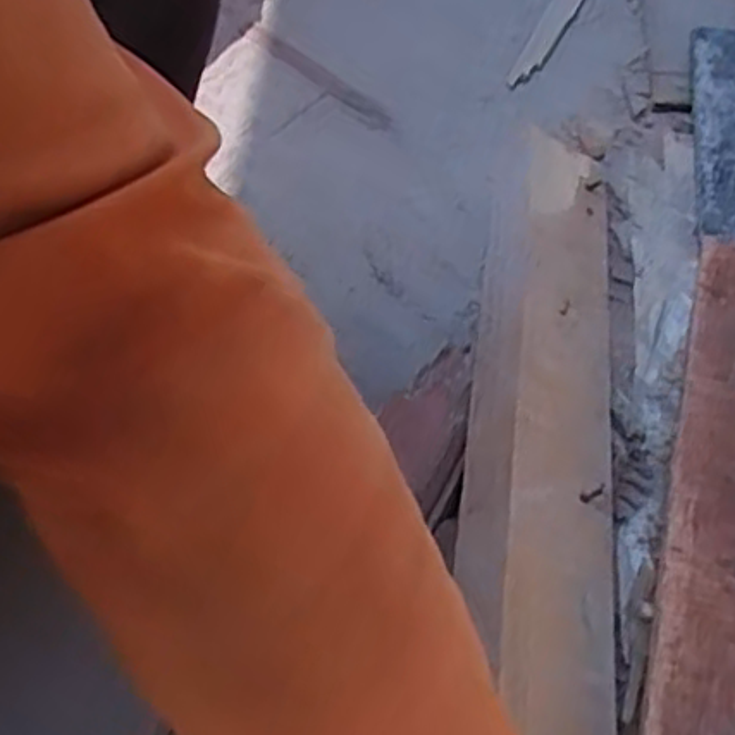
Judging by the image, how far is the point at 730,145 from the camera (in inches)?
23.68

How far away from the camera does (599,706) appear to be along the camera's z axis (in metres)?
0.41

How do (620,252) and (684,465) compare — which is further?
(620,252)

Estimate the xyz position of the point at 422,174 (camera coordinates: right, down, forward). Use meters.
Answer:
(0.038, -0.133, 0.659)

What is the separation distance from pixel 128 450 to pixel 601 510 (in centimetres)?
28.8

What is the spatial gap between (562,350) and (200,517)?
12.25 inches

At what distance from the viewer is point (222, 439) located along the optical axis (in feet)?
0.71

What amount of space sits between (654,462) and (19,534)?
30.3 cm

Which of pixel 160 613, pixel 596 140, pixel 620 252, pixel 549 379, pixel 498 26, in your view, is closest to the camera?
pixel 160 613

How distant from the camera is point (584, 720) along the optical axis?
1.303ft

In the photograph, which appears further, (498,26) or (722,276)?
(498,26)

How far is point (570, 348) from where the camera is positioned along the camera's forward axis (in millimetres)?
499

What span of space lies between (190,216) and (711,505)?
0.957 ft

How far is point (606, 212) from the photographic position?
1.923 feet

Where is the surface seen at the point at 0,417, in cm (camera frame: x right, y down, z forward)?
(-7.7, 1.0, 21.9)

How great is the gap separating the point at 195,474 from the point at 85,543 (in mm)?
35

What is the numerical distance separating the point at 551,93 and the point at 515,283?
0.22m

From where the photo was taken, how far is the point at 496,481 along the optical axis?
438 mm

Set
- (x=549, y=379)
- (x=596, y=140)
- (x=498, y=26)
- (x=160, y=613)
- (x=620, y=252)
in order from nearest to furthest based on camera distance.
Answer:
(x=160, y=613), (x=549, y=379), (x=620, y=252), (x=596, y=140), (x=498, y=26)

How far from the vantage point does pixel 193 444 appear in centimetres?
21.5

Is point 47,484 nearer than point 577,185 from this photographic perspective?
Yes

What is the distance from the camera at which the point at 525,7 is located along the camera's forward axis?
0.73m

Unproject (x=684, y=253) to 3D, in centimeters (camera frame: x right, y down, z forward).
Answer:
(19.2, -6.9, 56.8)
